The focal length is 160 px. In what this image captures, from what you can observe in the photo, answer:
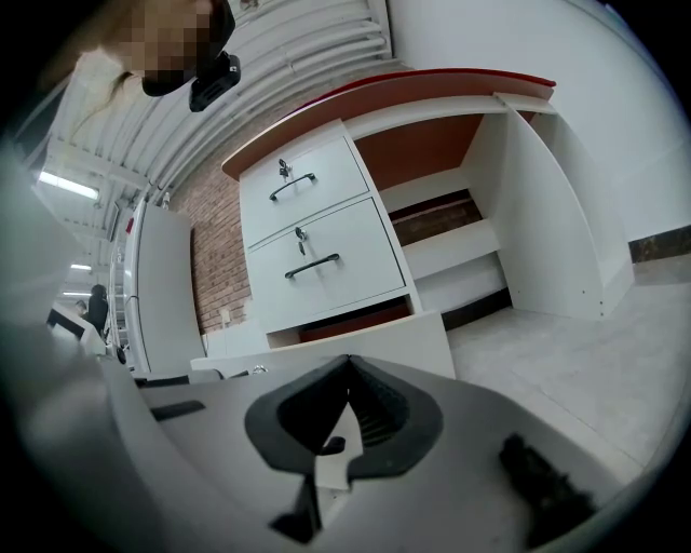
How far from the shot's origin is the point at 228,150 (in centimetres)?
129.1

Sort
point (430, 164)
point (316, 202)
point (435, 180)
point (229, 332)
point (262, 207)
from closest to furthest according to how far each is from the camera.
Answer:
point (316, 202)
point (262, 207)
point (430, 164)
point (435, 180)
point (229, 332)

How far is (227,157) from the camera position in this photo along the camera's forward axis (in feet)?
4.183

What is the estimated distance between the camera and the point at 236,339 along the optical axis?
39.86 inches

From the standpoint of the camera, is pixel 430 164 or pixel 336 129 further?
pixel 430 164

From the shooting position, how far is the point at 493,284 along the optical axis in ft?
2.117

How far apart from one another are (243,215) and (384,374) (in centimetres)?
45.3

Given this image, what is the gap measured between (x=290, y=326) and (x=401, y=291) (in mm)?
219

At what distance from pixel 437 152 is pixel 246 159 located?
66.4 cm

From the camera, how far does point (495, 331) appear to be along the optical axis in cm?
48.7

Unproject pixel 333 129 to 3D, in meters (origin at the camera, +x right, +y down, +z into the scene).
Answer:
(-0.041, -0.364, 0.321)

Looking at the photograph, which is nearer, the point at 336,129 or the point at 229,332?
the point at 336,129

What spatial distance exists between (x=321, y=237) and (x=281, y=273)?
112 mm

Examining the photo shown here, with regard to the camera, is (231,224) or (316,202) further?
(231,224)

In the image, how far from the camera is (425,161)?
0.541m

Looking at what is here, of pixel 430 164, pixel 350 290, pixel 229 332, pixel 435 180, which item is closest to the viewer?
pixel 350 290

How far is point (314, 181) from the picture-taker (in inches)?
12.45

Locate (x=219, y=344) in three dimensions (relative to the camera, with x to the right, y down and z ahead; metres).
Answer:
(-1.049, 0.553, 1.051)

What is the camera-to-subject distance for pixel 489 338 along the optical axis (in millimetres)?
461

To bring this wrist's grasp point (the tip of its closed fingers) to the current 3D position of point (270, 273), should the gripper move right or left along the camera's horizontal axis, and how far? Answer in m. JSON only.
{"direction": "left", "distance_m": 0.160}

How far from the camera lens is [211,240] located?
1186 mm

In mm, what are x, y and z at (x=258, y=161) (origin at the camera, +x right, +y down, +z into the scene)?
(-258, -324, 369)

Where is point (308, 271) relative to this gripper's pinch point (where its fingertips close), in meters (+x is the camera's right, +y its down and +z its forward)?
(-0.072, -0.061, 0.197)

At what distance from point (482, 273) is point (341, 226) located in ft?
2.503

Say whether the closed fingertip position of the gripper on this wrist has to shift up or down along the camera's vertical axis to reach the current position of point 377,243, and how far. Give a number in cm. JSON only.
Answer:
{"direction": "up", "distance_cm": 10.9}

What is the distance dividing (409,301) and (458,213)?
0.795 m

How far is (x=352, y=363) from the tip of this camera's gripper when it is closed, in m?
0.013
